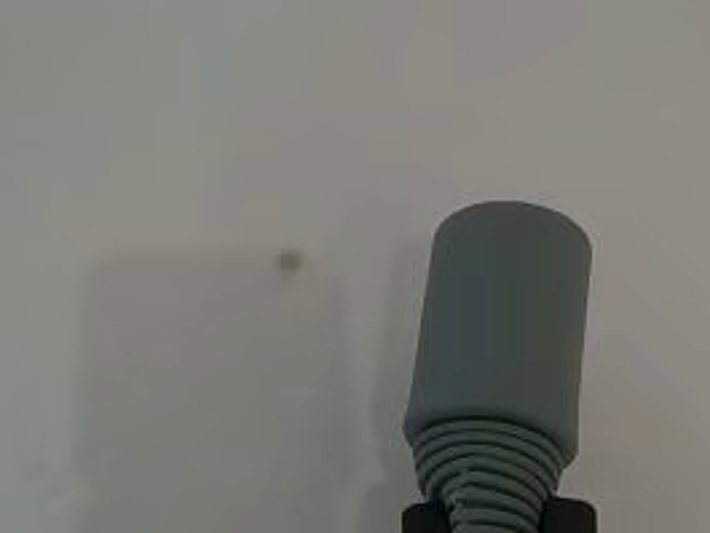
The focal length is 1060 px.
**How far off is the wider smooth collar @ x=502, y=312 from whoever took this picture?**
Depth: 17.4cm.

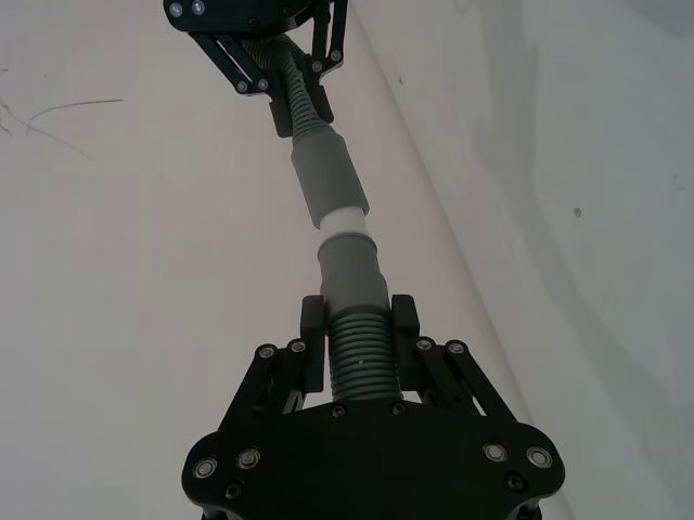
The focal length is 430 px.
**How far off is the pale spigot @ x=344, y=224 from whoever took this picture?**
Depth: 18.0cm.

